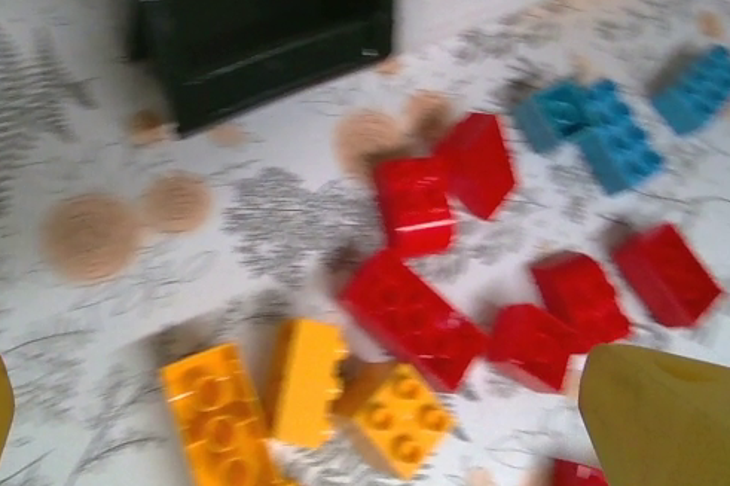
**Question:** Scanning the photo bottom row first and moving up, which gets encountered earlier, the blue brick at (550, 118) or the yellow lego at (391, 415)?
**Answer:** the yellow lego

**Question:** For a loop over y counting up from 0 in top-left-origin pixel coordinates, which is reached first, the blue brick at (550, 118) or the orange-yellow brick at (210, 393)?
**Answer:** the blue brick

**Question:** If the robot turned its wrist camera as little as possible so that the blue brick at (550, 118) ended up dead centre, would it turn left or right?
**Answer:** right

**Question:** If this image were rotated 180 degrees, which side of the blue brick at (550, 118) would the gripper be on, right or left?
**Answer:** right

